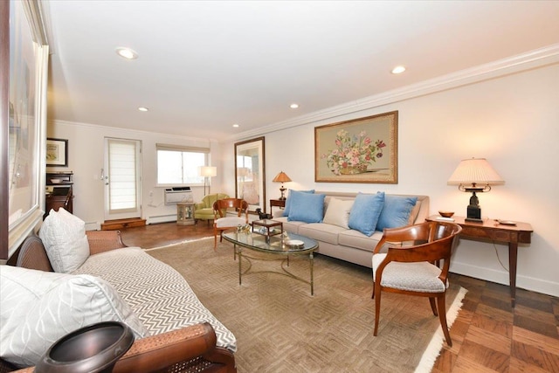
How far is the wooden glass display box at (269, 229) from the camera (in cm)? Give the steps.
Endpoints: (251, 230), (283, 230)
True size ≈ 38.2 cm
Size in the image = 283 - 251 = 32 px
Focal length ≈ 240 px
Depth = focal length * true size / size in the image = 240 * 38.2 / 32 = 286.5 cm
